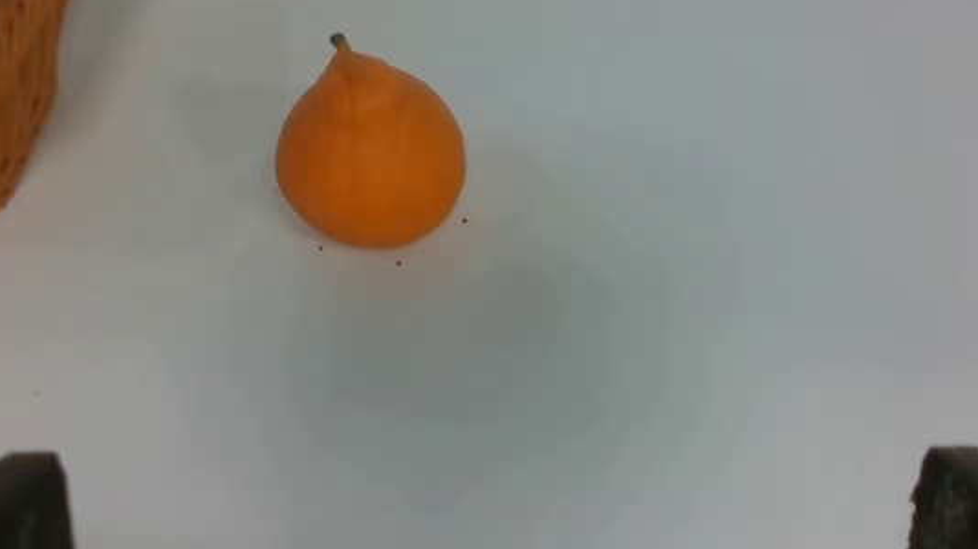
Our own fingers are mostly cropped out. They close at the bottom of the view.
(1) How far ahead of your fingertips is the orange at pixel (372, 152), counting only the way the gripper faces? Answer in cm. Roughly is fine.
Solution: About 33 cm
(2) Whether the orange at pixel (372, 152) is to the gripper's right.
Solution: No
